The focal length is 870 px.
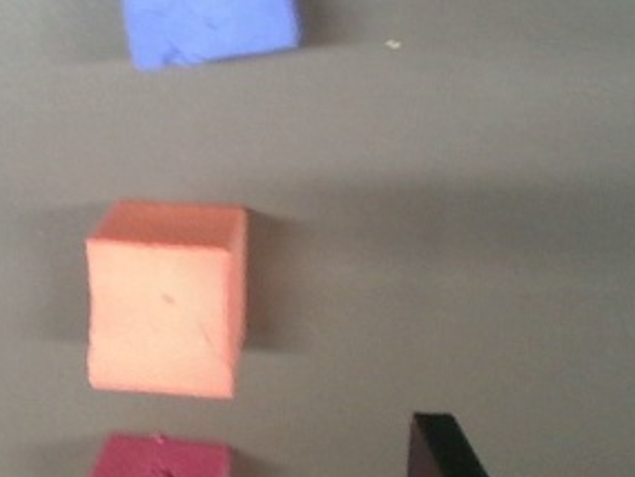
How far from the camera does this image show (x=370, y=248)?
1.305 ft

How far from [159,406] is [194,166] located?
0.122 m

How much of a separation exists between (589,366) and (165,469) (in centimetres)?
19.8

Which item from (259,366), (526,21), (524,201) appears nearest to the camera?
(526,21)

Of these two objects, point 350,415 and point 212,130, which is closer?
point 212,130

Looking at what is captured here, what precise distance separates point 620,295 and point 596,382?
4.2 cm

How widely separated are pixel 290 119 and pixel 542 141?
4.25 inches

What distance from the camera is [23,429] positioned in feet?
1.410

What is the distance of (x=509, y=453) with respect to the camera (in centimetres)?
42.7

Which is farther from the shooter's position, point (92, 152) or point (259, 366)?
point (259, 366)

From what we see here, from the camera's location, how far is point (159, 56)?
31.3 centimetres

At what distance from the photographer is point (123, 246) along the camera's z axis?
1.111 feet

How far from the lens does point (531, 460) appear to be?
42.9cm

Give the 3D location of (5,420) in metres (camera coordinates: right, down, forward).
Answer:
(-0.156, 0.091, 0.428)

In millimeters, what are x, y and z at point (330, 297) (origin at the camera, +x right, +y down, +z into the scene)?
(5, 26, 405)

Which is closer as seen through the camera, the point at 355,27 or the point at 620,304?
the point at 355,27

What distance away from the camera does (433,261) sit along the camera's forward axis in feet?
1.310

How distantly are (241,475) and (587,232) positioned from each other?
198 mm

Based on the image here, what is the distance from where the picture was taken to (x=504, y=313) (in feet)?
1.332

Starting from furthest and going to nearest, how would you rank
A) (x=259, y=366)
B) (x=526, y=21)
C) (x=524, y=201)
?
(x=259, y=366) → (x=524, y=201) → (x=526, y=21)

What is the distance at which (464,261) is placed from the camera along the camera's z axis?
1.309 feet

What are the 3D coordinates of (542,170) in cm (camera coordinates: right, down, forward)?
(9.6, -3.0, 38.5)

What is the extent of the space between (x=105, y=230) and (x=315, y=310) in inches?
4.27
